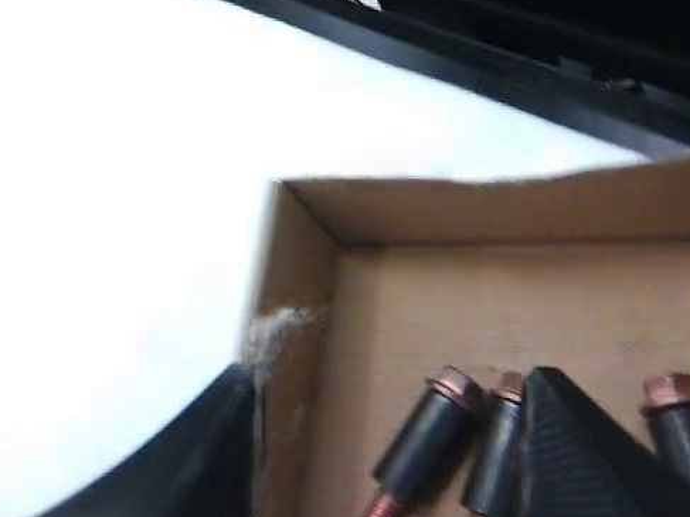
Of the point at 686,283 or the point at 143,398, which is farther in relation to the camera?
the point at 143,398

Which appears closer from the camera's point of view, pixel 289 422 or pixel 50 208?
pixel 289 422

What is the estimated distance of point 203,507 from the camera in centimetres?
8.0

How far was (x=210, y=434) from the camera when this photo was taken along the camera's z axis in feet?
0.281

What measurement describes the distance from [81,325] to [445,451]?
0.563 feet

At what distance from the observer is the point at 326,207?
243 millimetres

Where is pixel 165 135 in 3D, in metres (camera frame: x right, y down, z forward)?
(-0.086, -0.059, 0.335)

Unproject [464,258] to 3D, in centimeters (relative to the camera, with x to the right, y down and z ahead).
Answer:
(4.4, 0.0, 25.1)

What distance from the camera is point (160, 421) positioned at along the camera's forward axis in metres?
0.271

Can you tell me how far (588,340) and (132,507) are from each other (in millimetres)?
183

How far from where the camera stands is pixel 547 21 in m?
0.291

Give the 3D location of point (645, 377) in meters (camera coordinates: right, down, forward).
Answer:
(0.094, 0.037, 0.213)

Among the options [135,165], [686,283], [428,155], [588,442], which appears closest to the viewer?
[588,442]

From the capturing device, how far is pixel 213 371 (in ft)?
0.890

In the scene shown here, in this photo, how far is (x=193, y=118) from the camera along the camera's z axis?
33.3cm

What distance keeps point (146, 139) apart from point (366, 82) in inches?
4.43

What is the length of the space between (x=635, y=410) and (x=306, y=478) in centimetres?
11.0

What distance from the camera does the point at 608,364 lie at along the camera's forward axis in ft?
0.718

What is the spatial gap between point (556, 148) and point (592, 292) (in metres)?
0.061

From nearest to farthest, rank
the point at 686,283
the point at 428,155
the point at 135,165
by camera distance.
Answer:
the point at 686,283 → the point at 428,155 → the point at 135,165

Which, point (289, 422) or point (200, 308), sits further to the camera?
point (200, 308)

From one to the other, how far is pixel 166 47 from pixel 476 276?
8.46 inches

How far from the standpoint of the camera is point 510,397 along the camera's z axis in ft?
0.711
